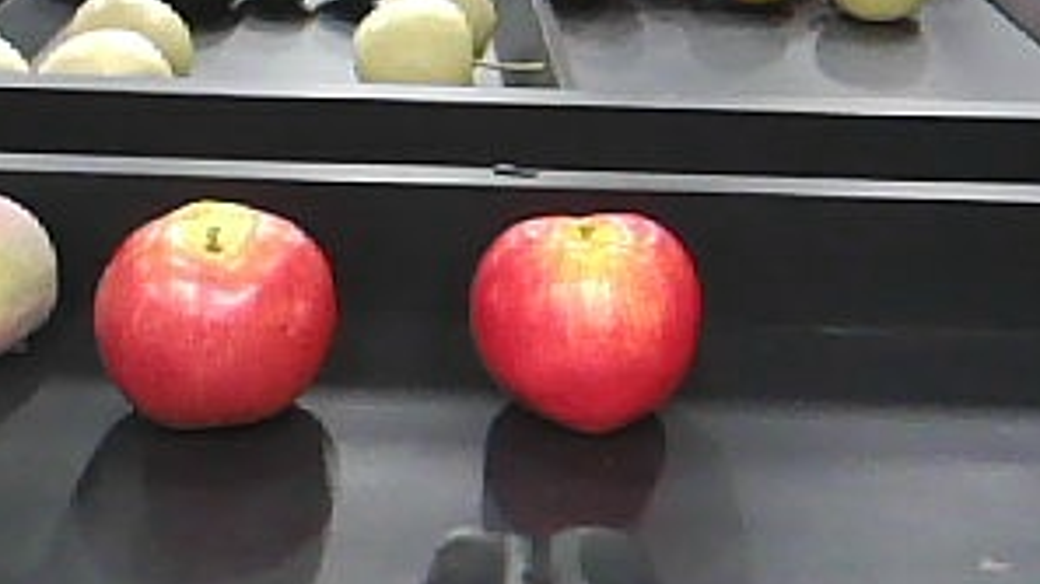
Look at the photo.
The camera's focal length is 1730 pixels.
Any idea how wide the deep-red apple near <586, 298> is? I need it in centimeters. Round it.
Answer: Probably around 10 centimetres.
